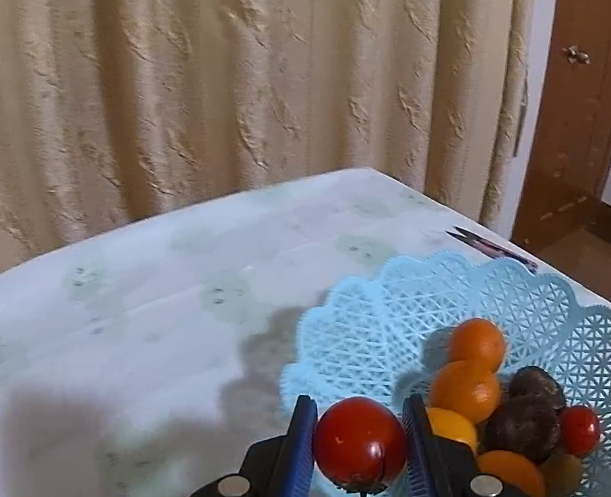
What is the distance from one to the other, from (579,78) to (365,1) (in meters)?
1.21

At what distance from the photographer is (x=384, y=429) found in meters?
0.10

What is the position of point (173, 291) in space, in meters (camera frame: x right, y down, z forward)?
(-0.111, 0.034, 0.335)

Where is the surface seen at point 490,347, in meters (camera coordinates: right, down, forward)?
(0.110, 0.058, 0.224)

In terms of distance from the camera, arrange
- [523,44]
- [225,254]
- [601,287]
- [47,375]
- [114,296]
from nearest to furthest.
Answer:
1. [47,375]
2. [114,296]
3. [225,254]
4. [523,44]
5. [601,287]

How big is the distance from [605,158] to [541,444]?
2239mm

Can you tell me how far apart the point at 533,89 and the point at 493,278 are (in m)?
1.22

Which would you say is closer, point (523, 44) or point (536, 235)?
point (523, 44)

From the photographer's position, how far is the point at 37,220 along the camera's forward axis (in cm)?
51.6

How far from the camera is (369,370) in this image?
9.39 inches

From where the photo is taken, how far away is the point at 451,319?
0.876ft

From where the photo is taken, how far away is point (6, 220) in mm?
513

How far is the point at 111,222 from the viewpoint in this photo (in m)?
0.65

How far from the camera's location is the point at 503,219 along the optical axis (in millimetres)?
1408

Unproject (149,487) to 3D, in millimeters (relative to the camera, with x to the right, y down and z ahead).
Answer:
(-91, 126, 189)

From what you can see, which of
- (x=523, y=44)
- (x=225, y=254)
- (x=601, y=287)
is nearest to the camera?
(x=225, y=254)

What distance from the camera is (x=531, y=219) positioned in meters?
1.55

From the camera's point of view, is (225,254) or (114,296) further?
(225,254)

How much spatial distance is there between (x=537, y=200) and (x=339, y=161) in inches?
44.53

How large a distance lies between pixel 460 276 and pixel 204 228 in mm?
257

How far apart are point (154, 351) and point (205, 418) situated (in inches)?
2.89

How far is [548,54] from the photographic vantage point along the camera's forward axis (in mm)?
1118

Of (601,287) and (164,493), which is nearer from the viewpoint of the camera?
(164,493)
